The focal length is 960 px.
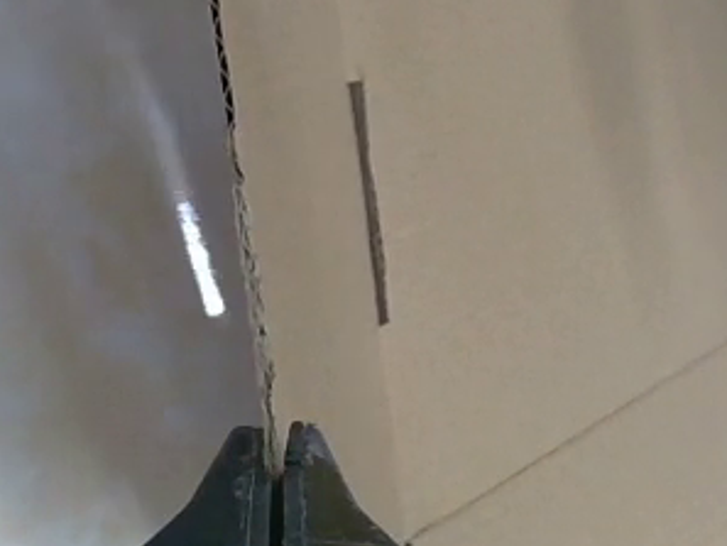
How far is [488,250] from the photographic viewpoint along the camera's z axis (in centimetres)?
29.2

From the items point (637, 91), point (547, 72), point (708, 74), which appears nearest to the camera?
point (547, 72)

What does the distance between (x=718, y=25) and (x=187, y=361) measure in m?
0.237

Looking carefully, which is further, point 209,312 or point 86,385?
point 209,312

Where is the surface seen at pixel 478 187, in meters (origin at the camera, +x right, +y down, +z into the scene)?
(0.033, -0.025, 0.289)

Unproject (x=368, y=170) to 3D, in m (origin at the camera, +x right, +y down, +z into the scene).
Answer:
(0.001, -0.028, 0.263)

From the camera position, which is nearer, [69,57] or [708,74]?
[69,57]

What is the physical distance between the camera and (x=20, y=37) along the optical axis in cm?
23.8

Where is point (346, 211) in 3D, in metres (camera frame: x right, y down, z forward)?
(-0.005, -0.016, 0.258)

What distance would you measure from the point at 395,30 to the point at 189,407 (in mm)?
119

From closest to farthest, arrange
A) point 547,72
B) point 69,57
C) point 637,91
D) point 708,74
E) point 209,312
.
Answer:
1. point 69,57
2. point 209,312
3. point 547,72
4. point 637,91
5. point 708,74

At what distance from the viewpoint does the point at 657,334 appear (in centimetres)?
34.6

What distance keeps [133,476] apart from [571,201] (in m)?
0.163

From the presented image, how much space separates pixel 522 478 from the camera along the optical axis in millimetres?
300

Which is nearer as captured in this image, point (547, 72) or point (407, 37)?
point (407, 37)

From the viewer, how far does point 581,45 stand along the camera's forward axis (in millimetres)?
320

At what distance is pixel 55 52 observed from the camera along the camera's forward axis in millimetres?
243

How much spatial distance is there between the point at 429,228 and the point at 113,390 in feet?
0.326

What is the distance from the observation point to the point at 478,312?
0.289 meters

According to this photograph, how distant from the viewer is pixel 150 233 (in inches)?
10.10

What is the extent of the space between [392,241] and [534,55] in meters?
0.082

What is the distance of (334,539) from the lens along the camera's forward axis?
0.316 feet

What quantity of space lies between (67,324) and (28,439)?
1.23 inches
